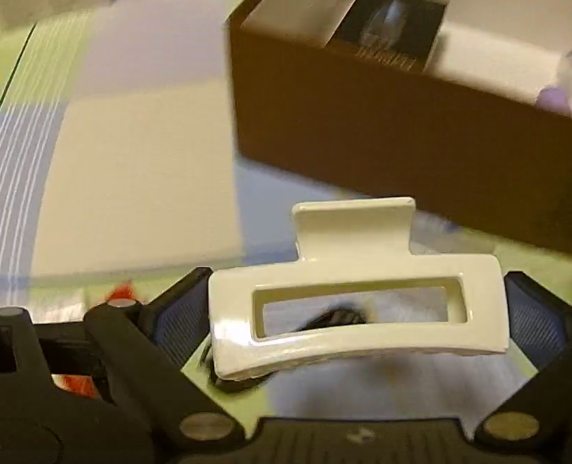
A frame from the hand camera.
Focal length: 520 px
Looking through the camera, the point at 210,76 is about 42.7 centimeters away.
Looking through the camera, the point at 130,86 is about 42.2 centimeters away.
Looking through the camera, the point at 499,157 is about 27.5 centimeters away.
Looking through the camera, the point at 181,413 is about 7.0 centimeters away.
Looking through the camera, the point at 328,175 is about 34.8 centimeters away.
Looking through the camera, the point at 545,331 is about 10.9 centimeters away.
